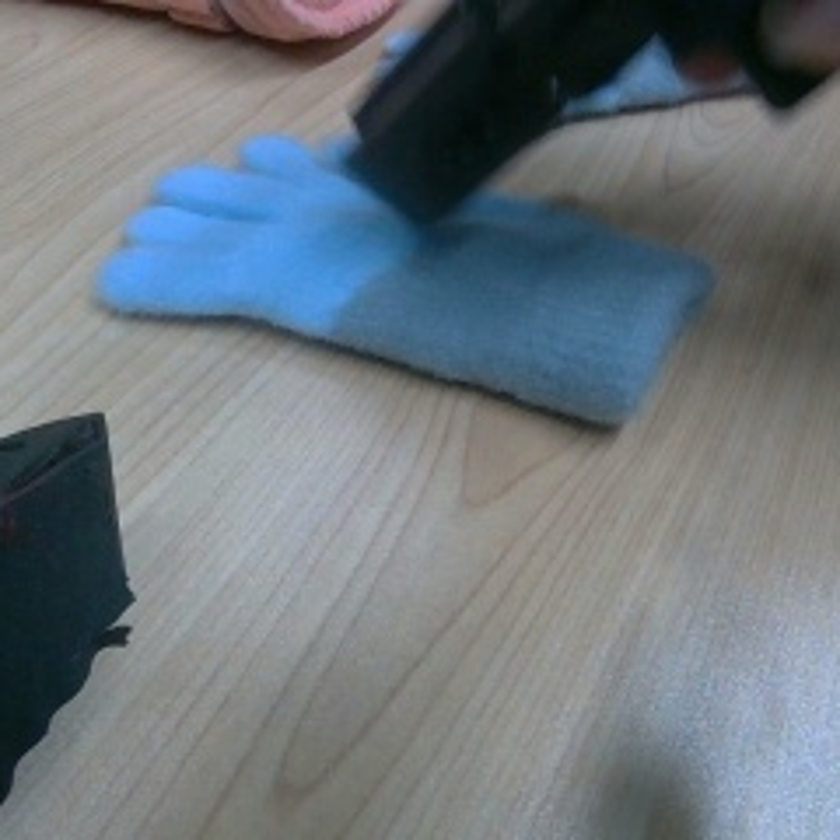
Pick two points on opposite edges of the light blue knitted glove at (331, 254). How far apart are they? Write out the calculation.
Real size ≈ 13.0 cm
Edges: (142, 210), (677, 335)
Size in pixels = √((677 − 142)² + (335 − 210)²) = 549 px
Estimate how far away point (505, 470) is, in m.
0.15
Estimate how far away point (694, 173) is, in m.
0.23
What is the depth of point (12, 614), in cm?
7.0
